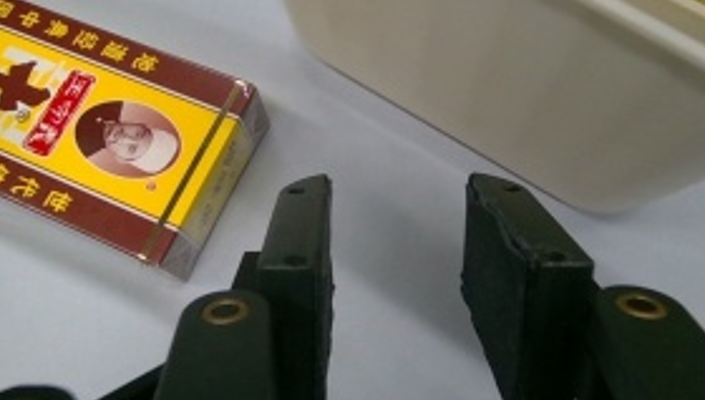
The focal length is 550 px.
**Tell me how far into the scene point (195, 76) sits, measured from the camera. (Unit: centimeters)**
~16.2cm.

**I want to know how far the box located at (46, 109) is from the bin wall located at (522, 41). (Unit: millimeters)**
~135mm.

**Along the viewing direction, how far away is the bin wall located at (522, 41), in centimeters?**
~10.6cm.

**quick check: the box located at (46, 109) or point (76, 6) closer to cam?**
The box located at (46, 109).

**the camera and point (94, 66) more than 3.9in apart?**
Yep.

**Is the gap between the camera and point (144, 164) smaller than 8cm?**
Nope.

